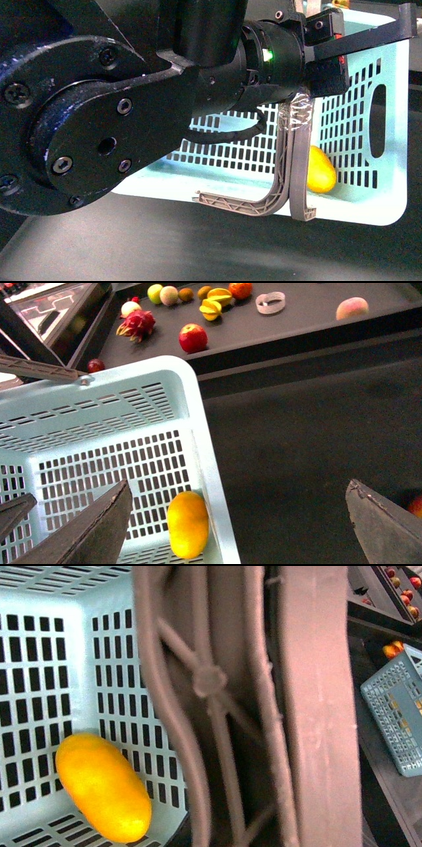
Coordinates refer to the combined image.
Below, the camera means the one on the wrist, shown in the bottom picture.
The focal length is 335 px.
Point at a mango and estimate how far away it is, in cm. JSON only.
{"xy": [103, 788], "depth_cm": 27.2}
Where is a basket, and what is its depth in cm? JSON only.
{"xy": [4, 658], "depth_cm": 27.9}
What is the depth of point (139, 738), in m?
0.30
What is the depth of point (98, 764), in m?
0.28
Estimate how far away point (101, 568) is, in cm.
24.6
